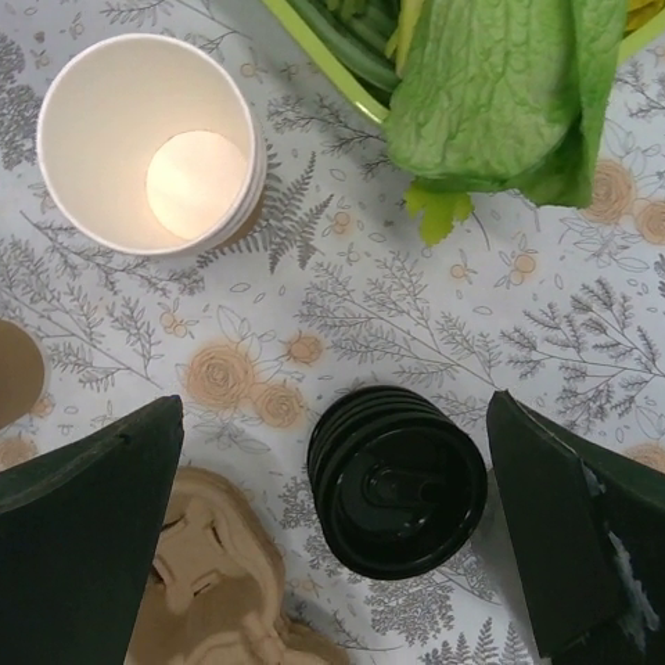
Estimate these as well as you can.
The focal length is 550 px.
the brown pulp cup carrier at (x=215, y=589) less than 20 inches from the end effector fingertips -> Yes.
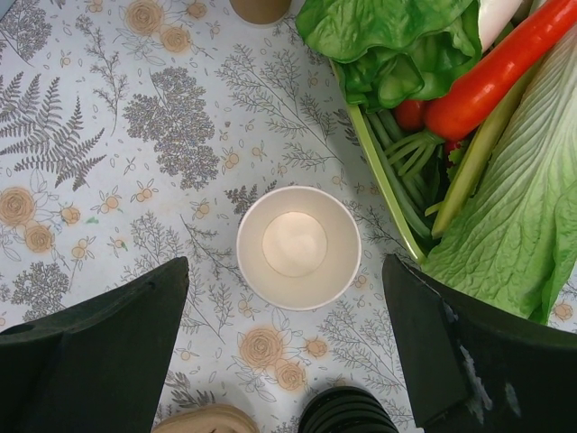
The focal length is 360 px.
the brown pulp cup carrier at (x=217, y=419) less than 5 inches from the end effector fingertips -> No.
